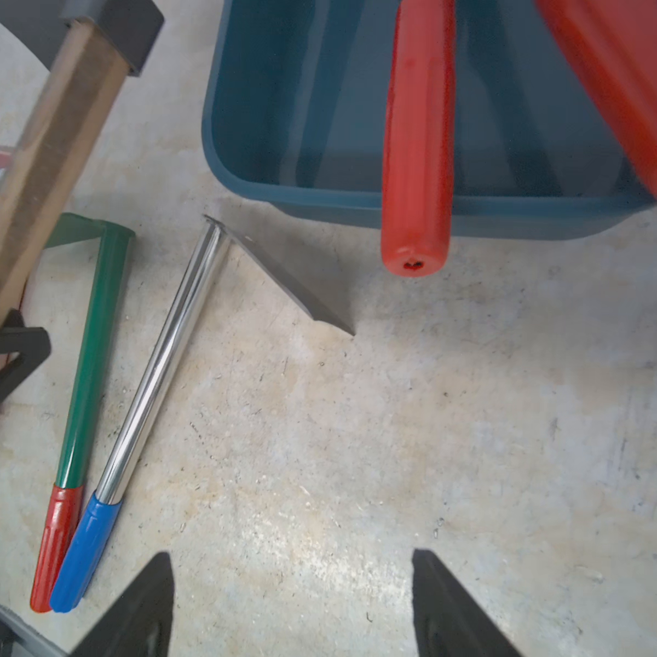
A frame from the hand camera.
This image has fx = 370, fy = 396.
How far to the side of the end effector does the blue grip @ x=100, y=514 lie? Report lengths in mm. 168 mm left.
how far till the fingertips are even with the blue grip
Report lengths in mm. 157 mm.
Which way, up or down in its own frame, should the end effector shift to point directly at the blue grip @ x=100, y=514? Down.
